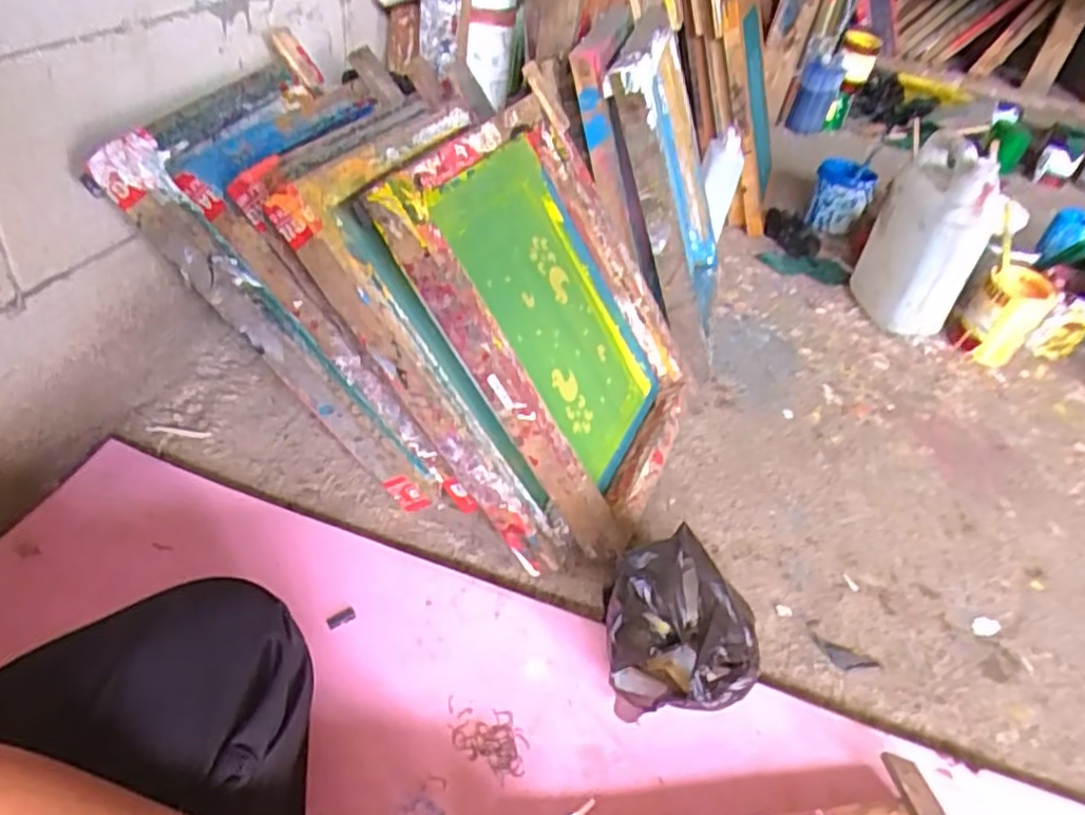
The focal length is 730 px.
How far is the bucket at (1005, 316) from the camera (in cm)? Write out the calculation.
Endpoints: (1039, 273), (970, 358)
Real size: about 18.2 cm
Size in the image = sqrt((1039 - 970)^2 + (358 - 273)^2) = 109 px
Depth = focal length * real size / size in the image = 730 * 18.2 / 109 = 121.9 cm
